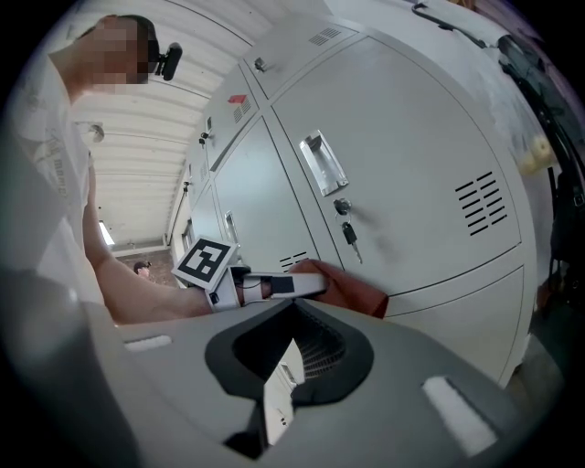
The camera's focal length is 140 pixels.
> Find how much deeper the spot at (166,267) is than the spot at (243,154) in this image.
~3.249m
> What's the camera depth reading for the spot at (179,202)?
~2.477m
> By what amount is the spot at (278,132) deeper than the spot at (407,164)?
~0.108m
> What's the camera depth reading for the spot at (277,167)?
~0.246m
